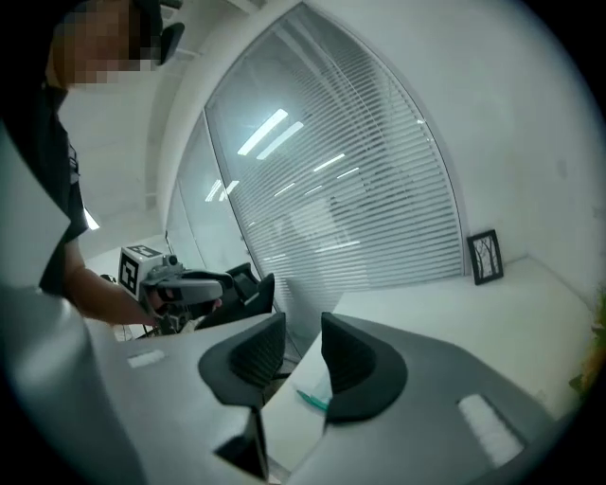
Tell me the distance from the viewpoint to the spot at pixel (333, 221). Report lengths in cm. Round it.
62 centimetres

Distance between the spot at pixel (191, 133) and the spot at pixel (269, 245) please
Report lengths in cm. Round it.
148 centimetres

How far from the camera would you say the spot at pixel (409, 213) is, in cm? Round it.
45 centimetres

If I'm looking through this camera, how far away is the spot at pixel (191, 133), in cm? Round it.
103 centimetres

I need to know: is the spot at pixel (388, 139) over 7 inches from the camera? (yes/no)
yes

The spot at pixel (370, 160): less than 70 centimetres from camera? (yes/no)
yes

